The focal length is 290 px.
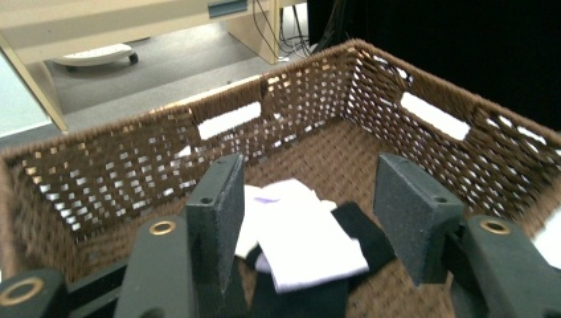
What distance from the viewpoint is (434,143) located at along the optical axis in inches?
12.98

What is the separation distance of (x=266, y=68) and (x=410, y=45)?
84.0 cm

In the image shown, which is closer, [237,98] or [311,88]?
[237,98]

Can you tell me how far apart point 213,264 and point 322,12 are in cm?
165.4

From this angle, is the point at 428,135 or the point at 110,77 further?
the point at 110,77

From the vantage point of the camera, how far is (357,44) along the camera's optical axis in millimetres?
362

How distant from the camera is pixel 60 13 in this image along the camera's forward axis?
1116 millimetres

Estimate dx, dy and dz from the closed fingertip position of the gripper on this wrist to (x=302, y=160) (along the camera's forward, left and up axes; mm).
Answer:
(261, -19, 3)

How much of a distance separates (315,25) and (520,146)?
147.0cm

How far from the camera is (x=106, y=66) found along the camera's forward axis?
176.5cm

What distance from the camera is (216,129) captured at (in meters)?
0.31

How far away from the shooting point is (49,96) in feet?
4.38

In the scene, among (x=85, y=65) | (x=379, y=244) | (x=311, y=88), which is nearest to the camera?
(x=379, y=244)

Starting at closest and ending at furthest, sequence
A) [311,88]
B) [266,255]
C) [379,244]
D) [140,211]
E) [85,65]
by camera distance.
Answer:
[266,255]
[379,244]
[140,211]
[311,88]
[85,65]

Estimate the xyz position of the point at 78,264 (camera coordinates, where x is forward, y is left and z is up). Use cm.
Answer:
(25.4, 17.9, -9.5)

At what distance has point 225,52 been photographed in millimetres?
1935

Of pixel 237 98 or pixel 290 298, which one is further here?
pixel 237 98

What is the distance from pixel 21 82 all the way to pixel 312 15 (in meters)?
1.35

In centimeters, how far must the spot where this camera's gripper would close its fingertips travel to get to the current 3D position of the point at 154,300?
7.4

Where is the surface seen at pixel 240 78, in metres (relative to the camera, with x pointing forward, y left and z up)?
(1.698, 0.233, 0.471)

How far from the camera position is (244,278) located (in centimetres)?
26.3

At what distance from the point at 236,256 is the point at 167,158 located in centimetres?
12.1

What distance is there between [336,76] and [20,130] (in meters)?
1.51

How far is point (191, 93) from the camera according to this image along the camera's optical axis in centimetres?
158.2

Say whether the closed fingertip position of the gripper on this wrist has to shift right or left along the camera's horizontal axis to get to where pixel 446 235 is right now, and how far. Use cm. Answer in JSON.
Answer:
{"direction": "right", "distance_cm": 3.1}

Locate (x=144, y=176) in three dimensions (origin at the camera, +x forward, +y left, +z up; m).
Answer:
(0.290, 0.137, -0.019)

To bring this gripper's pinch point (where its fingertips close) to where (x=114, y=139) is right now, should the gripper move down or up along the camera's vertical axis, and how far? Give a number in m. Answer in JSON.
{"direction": "up", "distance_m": 0.023}
